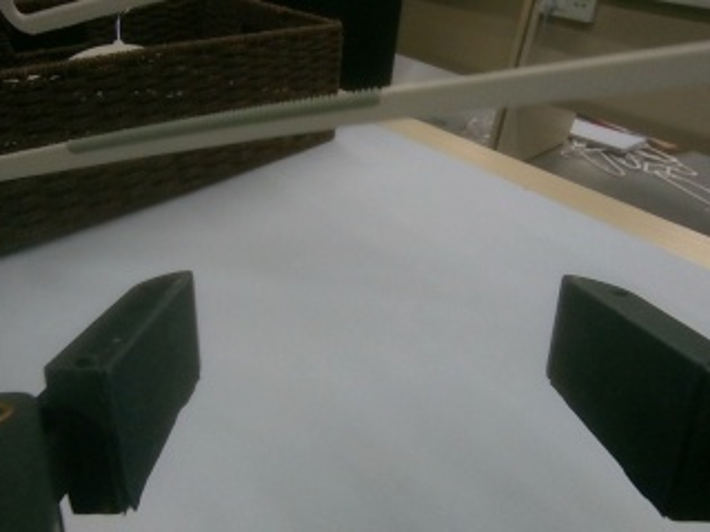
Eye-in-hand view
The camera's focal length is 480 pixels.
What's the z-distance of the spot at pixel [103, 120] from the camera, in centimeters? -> 34 centimeters
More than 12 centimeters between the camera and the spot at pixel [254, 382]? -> Yes
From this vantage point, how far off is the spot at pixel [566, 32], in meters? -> 1.56 meters
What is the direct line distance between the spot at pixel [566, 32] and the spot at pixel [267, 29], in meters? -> 1.36 meters
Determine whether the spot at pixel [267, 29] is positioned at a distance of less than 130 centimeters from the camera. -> Yes
